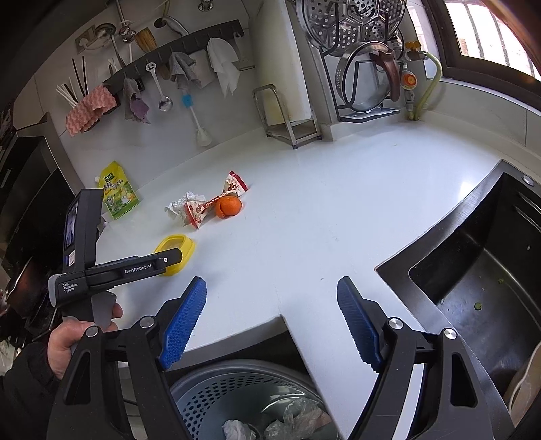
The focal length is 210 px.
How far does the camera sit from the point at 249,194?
1.197 ft

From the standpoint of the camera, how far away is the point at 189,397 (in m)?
0.21

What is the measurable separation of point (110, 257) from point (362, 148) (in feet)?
2.02

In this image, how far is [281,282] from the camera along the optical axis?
0.20m

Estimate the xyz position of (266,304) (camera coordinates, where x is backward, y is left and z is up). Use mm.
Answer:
(-188, 5, -69)

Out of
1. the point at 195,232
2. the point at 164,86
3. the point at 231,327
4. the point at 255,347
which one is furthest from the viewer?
the point at 164,86

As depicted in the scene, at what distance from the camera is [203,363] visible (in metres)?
0.22

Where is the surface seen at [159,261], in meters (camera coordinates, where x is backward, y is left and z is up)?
(-0.183, 0.110, -0.030)

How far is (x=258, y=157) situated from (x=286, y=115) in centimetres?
13.0

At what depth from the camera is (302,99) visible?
1.127ft

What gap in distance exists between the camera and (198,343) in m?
0.17

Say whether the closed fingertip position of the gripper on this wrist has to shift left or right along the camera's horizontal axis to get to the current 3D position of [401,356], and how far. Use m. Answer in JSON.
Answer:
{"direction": "right", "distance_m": 0.044}

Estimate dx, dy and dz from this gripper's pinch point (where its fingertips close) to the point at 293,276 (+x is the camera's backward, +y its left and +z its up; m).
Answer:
(-0.074, -0.021, -0.009)

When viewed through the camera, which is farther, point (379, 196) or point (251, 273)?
point (379, 196)

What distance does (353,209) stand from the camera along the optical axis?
25.0 centimetres

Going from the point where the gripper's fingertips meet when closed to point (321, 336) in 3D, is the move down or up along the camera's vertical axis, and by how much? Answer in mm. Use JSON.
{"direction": "down", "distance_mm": 48}

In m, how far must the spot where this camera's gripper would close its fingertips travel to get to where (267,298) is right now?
0.07

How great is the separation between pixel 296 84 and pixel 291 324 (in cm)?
40.3

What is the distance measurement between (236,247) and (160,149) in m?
0.52

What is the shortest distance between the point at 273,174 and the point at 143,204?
1.440ft

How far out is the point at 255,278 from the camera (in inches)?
8.55

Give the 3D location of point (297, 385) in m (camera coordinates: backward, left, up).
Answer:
(-0.174, -0.027, -0.162)

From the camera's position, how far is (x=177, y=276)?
0.845 ft

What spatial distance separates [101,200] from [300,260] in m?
0.22

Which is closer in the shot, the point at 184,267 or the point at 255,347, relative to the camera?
the point at 255,347

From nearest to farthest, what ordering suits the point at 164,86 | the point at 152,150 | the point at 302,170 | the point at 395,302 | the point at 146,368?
1. the point at 146,368
2. the point at 395,302
3. the point at 302,170
4. the point at 164,86
5. the point at 152,150

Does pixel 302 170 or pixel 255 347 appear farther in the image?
pixel 302 170
